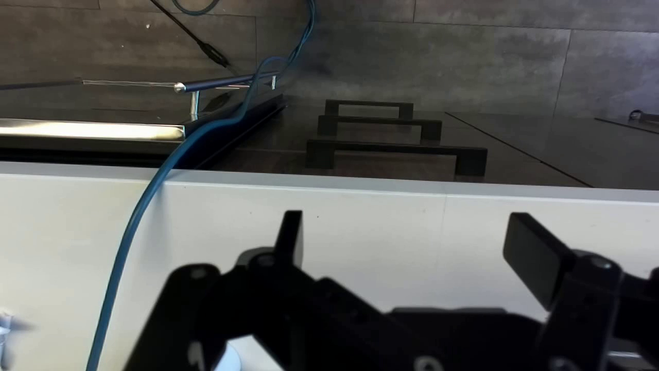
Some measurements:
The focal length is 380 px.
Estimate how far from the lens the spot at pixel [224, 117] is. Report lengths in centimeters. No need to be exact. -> 50 cm.
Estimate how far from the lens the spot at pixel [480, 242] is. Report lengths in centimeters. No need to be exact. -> 36 cm.
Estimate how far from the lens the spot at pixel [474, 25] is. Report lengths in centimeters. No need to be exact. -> 108 cm.
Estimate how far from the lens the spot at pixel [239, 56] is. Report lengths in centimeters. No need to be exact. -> 113 cm.
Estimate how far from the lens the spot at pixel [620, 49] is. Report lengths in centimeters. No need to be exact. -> 108 cm.
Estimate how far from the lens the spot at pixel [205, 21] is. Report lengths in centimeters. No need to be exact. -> 111 cm.
